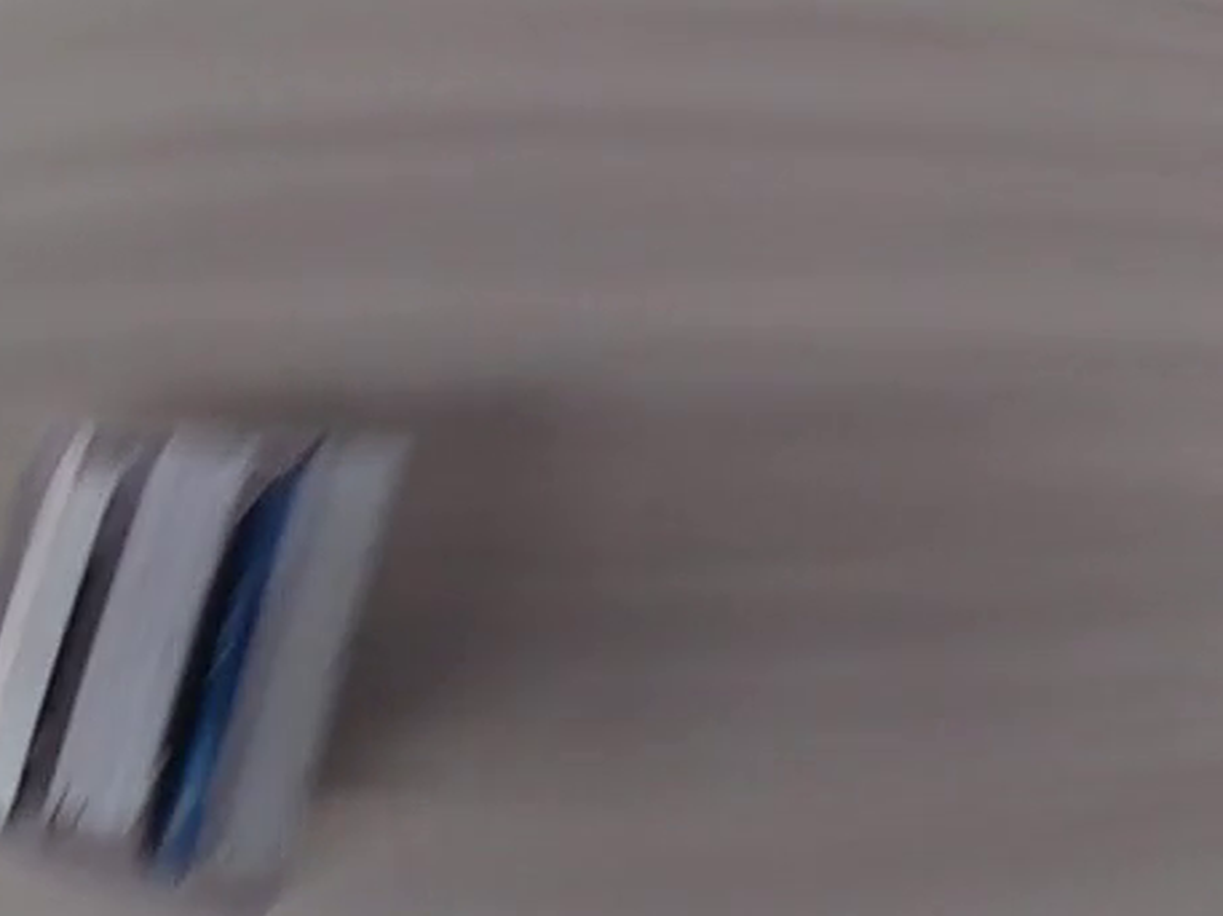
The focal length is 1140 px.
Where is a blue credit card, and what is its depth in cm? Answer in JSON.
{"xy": [244, 574], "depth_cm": 23.2}
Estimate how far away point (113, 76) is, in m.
0.387
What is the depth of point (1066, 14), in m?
0.375
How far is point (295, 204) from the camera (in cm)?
35.2
